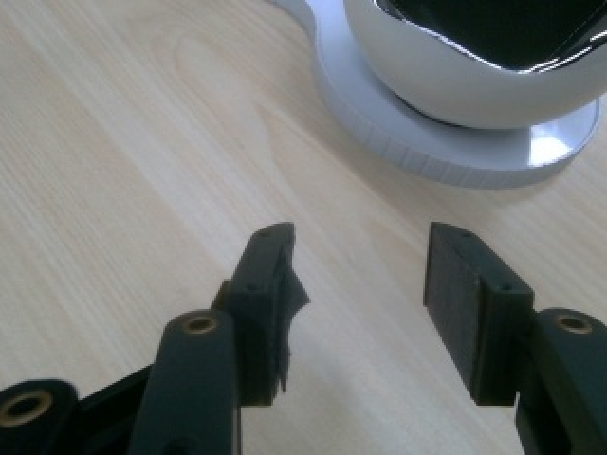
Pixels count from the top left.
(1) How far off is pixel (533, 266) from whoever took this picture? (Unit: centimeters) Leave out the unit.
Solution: 18.3
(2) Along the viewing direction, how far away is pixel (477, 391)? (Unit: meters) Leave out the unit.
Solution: 0.077
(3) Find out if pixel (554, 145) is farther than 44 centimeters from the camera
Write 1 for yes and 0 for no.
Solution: 0
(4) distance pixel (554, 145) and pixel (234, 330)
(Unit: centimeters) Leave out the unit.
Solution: 20.1
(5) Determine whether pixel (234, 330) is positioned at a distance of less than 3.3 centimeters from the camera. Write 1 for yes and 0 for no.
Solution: 0
